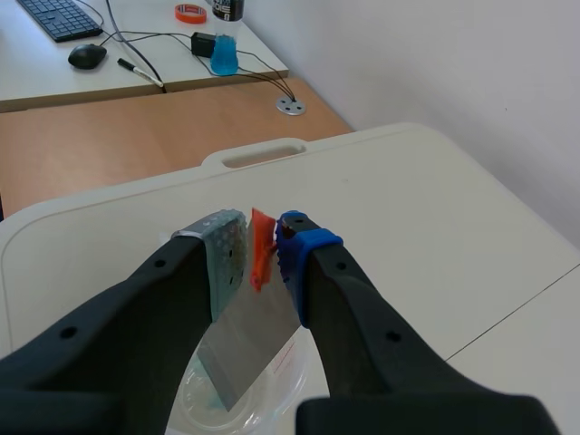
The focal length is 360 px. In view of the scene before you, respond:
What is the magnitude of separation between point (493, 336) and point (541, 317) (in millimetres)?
66

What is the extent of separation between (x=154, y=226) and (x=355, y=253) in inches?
7.42

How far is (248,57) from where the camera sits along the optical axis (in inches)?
37.39

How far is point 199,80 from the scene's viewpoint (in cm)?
84.4

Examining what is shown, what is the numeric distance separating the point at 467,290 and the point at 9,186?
0.70 metres

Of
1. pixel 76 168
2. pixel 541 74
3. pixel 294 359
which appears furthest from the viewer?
pixel 76 168

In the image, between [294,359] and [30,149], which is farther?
[30,149]

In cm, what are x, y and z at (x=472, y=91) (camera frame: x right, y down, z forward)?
(29.9, -21.0, 59.5)

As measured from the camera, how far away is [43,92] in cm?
70.0

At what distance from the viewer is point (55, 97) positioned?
70.8 centimetres

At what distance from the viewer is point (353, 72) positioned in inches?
31.56

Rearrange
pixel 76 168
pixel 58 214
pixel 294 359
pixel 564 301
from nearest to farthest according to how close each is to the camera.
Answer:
1. pixel 294 359
2. pixel 58 214
3. pixel 564 301
4. pixel 76 168

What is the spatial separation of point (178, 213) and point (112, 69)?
0.65 metres

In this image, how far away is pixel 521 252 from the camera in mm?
394

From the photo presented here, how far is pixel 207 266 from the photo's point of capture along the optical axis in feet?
0.35

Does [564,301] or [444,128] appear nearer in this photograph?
[564,301]

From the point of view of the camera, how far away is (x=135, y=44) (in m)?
0.88

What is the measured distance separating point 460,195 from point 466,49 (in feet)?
0.98

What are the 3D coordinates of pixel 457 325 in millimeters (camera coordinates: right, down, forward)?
(145, 100, 317)

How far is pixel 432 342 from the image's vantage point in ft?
0.99

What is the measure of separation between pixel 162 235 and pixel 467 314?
286 millimetres

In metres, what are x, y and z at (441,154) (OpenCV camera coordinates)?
(0.199, -0.083, 0.482)

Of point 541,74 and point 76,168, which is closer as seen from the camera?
point 541,74
